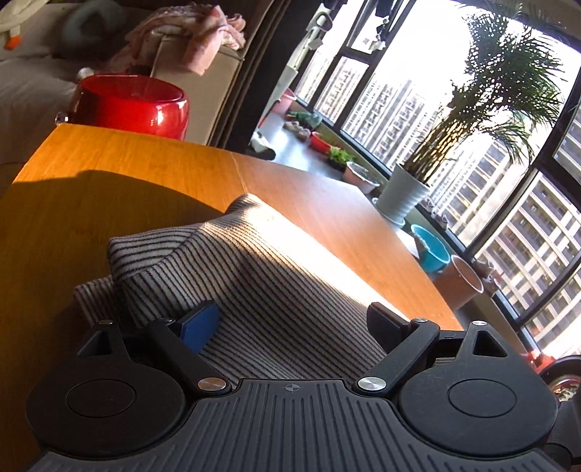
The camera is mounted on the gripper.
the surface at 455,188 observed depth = 1.84m.
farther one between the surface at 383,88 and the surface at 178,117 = The surface at 383,88.
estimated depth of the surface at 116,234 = 0.18m.
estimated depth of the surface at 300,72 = 3.49m.
